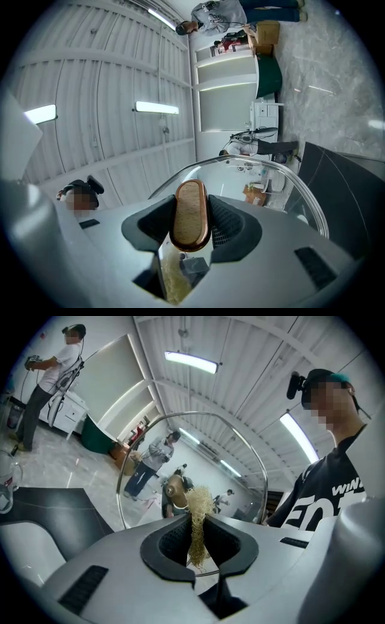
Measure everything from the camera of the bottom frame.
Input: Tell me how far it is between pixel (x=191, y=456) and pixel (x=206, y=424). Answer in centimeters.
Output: 197.6cm
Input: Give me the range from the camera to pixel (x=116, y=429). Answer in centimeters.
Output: 240.4cm
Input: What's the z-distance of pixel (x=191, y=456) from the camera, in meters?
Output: 4.656m
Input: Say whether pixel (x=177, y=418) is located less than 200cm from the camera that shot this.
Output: no
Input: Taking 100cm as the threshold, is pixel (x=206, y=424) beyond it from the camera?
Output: yes
